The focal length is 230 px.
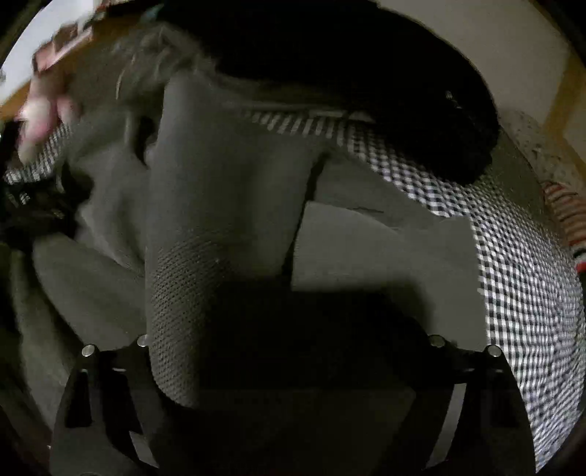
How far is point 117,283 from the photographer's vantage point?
0.167 meters

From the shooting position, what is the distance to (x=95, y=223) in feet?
0.532

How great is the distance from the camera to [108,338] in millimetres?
133
